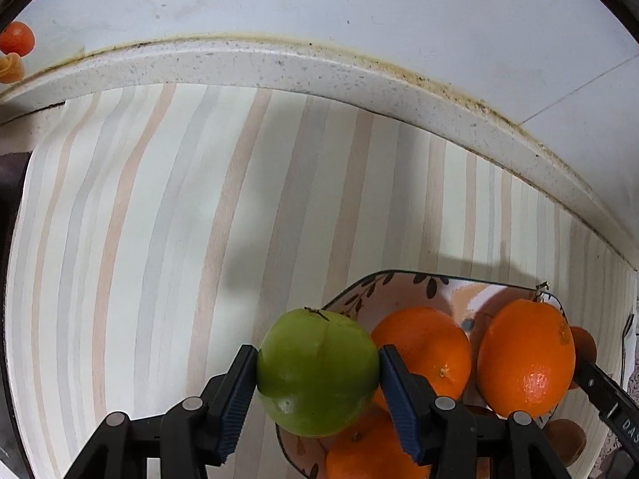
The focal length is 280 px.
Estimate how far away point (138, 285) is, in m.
0.155
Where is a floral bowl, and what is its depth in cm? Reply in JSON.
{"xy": [350, 300], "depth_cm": 15.1}
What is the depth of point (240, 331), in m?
0.165
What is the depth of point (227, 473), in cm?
15.8
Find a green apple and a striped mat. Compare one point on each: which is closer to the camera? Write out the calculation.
Green apple: pixel (314, 377), depth ≈ 9.3 cm
Striped mat: pixel (157, 242), depth ≈ 15.8 cm
Comparison: 9.3 < 15.8
Answer: green apple
